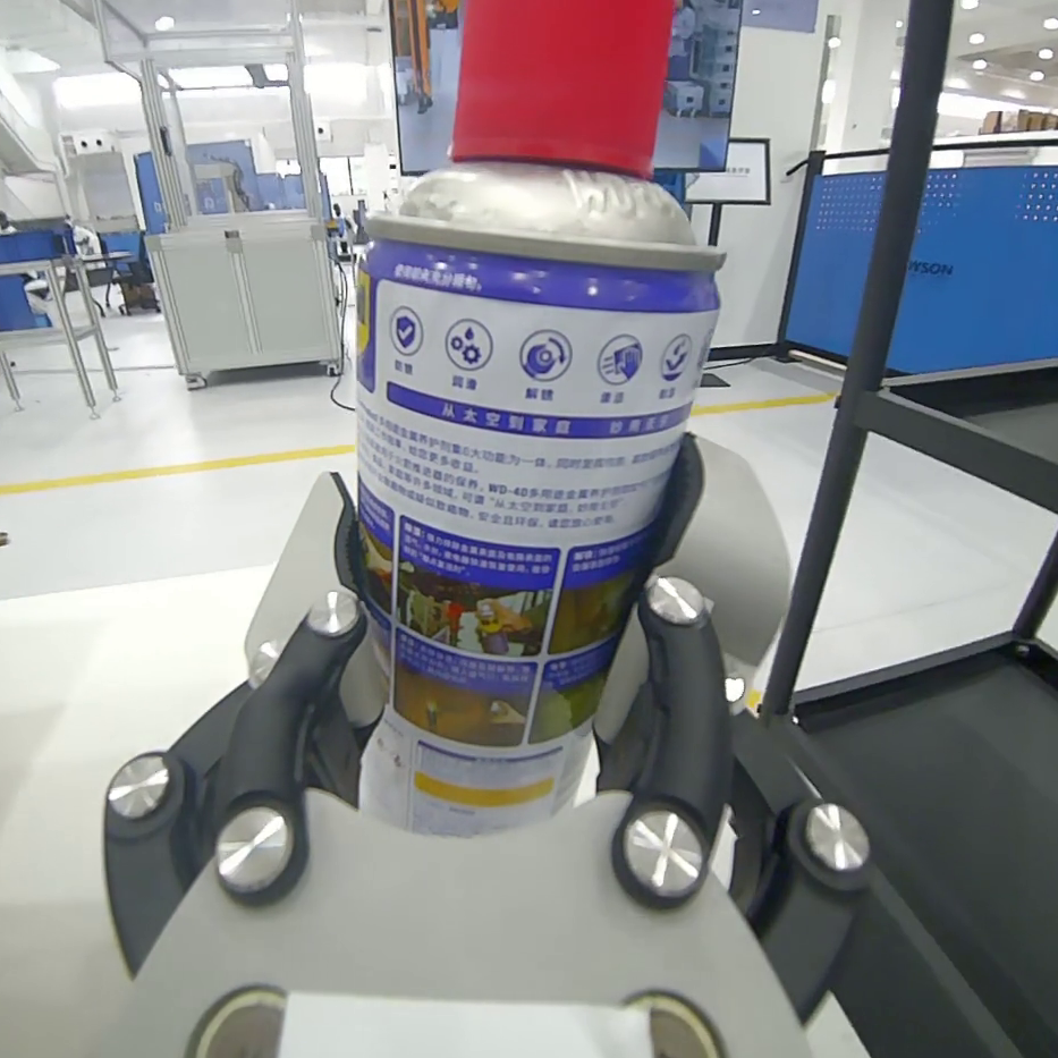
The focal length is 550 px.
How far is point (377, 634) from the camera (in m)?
0.108
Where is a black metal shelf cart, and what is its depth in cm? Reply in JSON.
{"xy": [1057, 470], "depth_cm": 27.1}
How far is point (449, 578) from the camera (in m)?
0.090
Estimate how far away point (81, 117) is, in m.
4.195
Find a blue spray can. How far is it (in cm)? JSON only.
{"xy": [527, 436], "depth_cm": 7.7}
